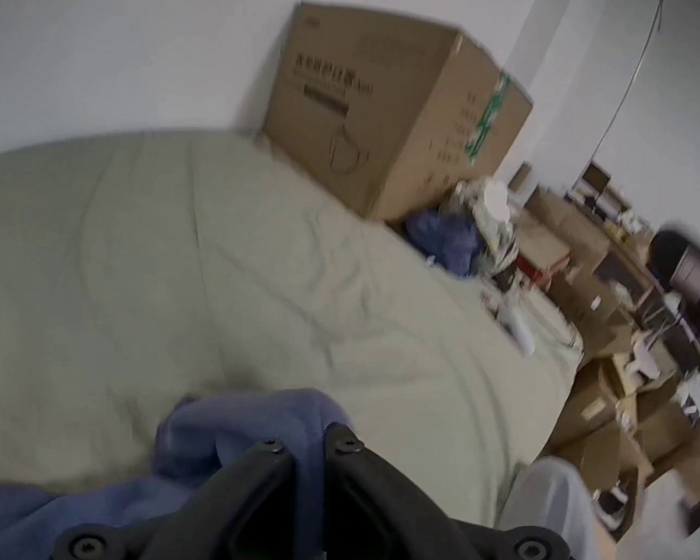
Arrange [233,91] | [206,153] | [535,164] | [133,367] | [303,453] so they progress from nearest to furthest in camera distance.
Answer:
[303,453] → [133,367] → [206,153] → [233,91] → [535,164]

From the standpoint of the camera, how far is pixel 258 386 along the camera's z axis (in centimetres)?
30.4

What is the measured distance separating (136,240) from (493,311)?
0.680 meters

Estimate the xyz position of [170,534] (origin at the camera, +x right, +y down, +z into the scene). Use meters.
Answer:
(-0.035, 0.053, 0.040)

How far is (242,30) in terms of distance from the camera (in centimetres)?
62.4

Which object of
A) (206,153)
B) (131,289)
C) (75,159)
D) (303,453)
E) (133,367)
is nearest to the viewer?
(303,453)

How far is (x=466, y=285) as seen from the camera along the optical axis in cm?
64.4

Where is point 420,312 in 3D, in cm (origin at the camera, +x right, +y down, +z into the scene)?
(12.0, 5.4, 51.1)

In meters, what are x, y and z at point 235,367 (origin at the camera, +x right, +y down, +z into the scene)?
(-0.124, 0.095, 0.309)

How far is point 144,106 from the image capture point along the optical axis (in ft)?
1.992

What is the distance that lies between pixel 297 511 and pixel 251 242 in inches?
16.96

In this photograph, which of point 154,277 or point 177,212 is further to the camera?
point 177,212

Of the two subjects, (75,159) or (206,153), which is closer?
(75,159)

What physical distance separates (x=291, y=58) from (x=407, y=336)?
0.798 metres

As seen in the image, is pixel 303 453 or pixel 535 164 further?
pixel 535 164

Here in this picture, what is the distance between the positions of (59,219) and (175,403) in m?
0.371

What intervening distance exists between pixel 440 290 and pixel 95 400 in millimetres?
572

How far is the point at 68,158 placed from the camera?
433mm

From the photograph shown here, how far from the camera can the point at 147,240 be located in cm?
37.8

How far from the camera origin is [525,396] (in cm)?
46.9

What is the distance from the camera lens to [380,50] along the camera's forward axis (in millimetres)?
533

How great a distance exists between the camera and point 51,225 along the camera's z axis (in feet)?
1.028

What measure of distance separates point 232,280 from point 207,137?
21.25 inches
